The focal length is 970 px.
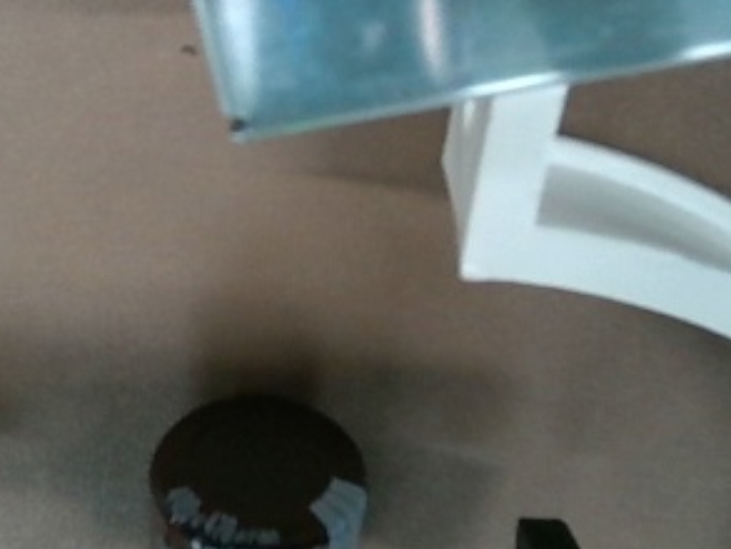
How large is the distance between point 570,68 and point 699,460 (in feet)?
0.319

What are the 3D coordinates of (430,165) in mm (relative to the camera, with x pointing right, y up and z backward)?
(8, 14, -128)

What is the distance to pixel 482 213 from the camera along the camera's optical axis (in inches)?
4.04

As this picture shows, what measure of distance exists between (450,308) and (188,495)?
45mm

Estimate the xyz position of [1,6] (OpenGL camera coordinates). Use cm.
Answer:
(-4.5, 3.3, -11.3)

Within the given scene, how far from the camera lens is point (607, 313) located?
0.465ft

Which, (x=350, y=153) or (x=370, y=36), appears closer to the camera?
(x=370, y=36)

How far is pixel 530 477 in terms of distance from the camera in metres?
0.158

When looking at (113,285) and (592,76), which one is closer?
(592,76)

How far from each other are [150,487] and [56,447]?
0.088 ft

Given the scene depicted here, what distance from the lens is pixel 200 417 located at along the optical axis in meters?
0.141

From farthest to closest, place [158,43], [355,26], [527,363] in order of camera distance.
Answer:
1. [527,363]
2. [158,43]
3. [355,26]

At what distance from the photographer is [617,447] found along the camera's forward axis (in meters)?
0.155

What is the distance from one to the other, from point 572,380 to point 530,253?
48 mm

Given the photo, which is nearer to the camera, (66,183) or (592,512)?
(66,183)

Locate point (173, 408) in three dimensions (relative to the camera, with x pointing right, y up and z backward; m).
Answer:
(-0.030, -0.020, -0.148)

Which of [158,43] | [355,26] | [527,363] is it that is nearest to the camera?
[355,26]

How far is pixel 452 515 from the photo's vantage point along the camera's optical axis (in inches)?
6.40

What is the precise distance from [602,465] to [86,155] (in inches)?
3.64

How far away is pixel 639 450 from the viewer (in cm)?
15.6

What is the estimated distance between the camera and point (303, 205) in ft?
0.428

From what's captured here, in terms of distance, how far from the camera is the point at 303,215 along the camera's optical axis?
5.16 inches

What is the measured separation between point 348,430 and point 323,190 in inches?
1.67
